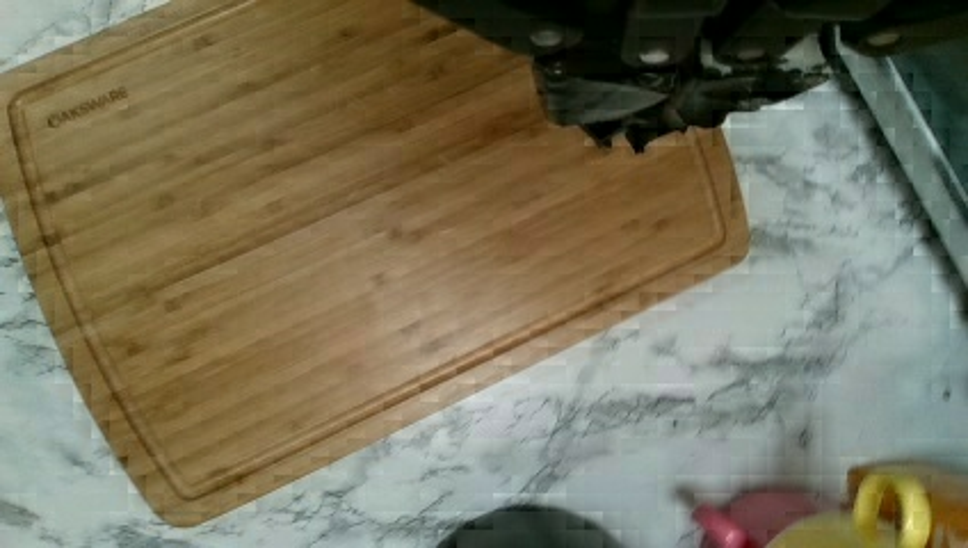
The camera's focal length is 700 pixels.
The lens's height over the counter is 45.3 cm.
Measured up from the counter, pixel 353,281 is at 1.7 cm.
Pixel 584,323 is 1.8 cm above the counter.
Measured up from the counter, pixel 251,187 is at 1.5 cm.
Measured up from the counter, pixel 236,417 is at 1.6 cm.
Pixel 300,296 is 1.7 cm above the counter.
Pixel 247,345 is 1.6 cm above the counter.
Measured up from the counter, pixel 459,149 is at 1.7 cm.
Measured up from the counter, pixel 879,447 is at 0.0 cm.
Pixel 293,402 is 1.6 cm above the counter.
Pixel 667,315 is 0.0 cm above the counter.
